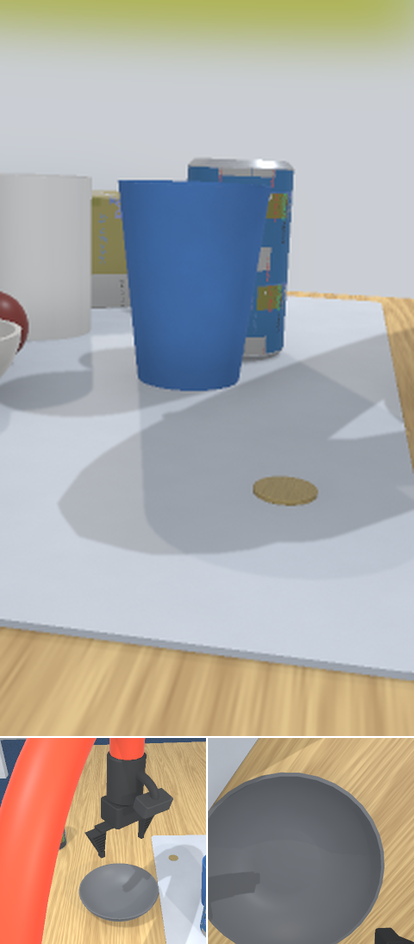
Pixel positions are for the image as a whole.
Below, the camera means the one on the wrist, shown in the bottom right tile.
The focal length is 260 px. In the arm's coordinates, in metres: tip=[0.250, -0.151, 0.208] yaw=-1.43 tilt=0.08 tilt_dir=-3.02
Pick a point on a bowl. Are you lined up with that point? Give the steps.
Bowl: pixel (287, 864)
Spot straight below the gripper: (279, 859)
Offset right in the picture ≈ 0.007 m
Offset up in the picture ≈ -0.006 m
Picture right, in the arm's axes = (cos(yaw), sin(yaw)) = (cos(-1.43), sin(-1.43)) = (0.140, -0.990)
Picture up, in the arm's axes = (-sin(yaw), cos(yaw)) = (0.990, 0.140)
Move = offset right * picture right + offset up * picture up = 0.007 * (0.140, -0.990) + (-0.006) * (0.990, 0.140) = (-0.005, -0.008) m
Target = tip + move = (0.250, -0.151) + (-0.005, -0.008) = (0.245, -0.159) m
Length of the move = sqrt((-0.005)^2 + (-0.008)^2) = 0.009 m
Lined up (within 0.02 m)? 0.009 < 0.02, so yes
